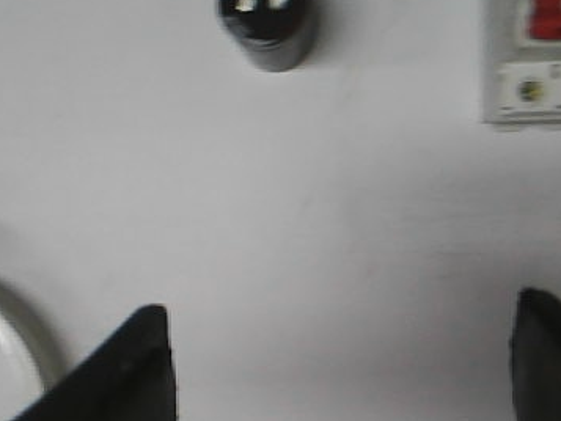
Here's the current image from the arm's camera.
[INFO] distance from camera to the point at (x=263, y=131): 29 cm
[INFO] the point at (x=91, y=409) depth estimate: 9 cm
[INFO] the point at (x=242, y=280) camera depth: 29 cm
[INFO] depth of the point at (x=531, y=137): 28 cm
